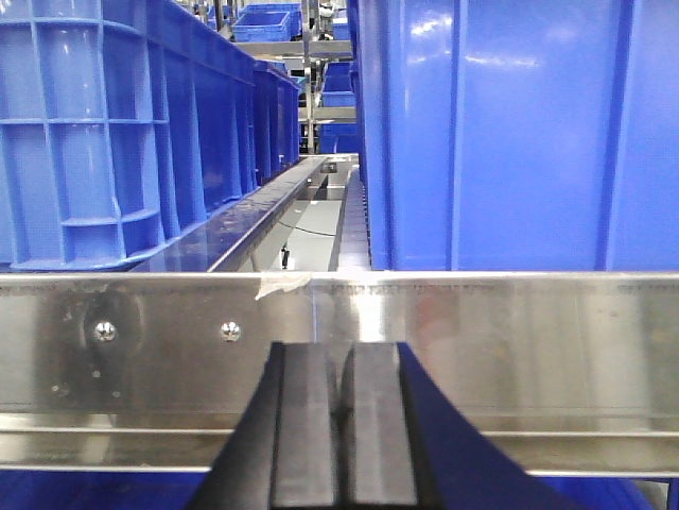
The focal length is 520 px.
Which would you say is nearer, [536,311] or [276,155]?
[536,311]

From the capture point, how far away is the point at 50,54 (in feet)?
0.858

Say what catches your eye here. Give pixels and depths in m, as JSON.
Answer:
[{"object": "rail", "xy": [530, 340], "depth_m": 0.235}]

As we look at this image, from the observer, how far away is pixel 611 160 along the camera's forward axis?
0.795 feet

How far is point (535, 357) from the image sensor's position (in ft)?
0.771

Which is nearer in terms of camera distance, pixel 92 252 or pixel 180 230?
pixel 92 252

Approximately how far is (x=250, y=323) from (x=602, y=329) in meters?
0.157

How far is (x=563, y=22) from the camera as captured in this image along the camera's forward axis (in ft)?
0.758

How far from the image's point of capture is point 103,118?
10.89 inches

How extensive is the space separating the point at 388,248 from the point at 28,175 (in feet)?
0.613

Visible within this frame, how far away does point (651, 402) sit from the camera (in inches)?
9.29

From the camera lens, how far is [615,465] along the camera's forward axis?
0.235 m

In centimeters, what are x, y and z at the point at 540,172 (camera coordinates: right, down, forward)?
(9.4, -3.1, 24.7)

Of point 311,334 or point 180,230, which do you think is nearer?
point 311,334

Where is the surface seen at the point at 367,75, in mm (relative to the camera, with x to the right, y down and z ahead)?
(14, -77, 249)

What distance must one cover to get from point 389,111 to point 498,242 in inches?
3.19

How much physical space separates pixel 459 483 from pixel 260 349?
0.592ft

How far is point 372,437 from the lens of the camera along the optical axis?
3.33 inches
